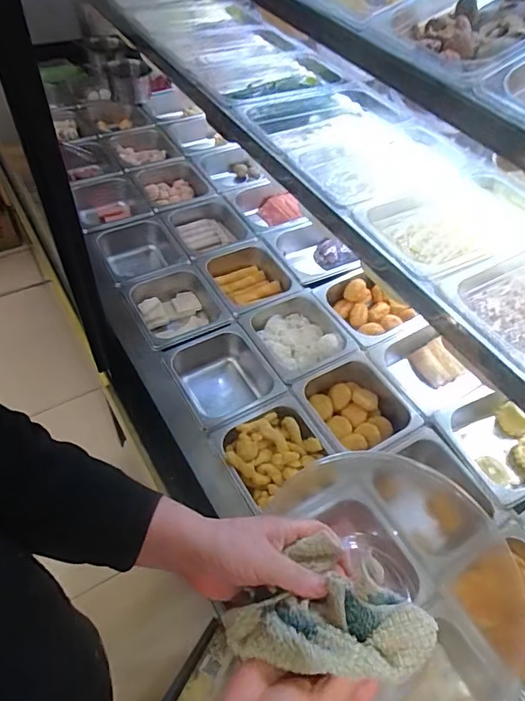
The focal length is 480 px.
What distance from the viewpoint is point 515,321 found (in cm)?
65.0

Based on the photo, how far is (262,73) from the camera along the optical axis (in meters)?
1.07

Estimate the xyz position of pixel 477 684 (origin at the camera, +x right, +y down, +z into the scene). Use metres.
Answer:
(0.251, 0.390, 0.558)

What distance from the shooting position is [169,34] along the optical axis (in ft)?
3.45

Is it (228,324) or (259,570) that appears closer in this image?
(259,570)

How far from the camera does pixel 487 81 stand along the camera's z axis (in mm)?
484

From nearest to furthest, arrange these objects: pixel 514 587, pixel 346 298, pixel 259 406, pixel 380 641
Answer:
pixel 380 641
pixel 514 587
pixel 259 406
pixel 346 298

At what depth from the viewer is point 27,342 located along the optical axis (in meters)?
1.92

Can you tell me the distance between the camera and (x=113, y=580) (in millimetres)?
1255

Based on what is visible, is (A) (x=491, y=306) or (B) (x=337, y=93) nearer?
(A) (x=491, y=306)

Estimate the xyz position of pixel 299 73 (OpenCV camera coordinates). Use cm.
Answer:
(8.5, -62.6, 108.1)

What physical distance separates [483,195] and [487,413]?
370 mm

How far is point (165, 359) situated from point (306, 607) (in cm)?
53.4

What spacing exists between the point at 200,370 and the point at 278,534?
1.685 ft

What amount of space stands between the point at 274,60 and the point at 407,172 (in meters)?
0.48

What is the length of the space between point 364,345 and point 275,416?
222mm

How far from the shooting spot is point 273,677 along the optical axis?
34.7 centimetres

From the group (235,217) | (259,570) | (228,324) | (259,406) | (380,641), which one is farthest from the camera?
(235,217)

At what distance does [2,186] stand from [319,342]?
5.376 feet

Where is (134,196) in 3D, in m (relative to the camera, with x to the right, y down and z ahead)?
(-0.307, -0.370, 1.150)

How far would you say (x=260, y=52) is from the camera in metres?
1.14

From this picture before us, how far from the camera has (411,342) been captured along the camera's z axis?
90.4 cm

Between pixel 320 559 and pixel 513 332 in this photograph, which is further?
pixel 513 332
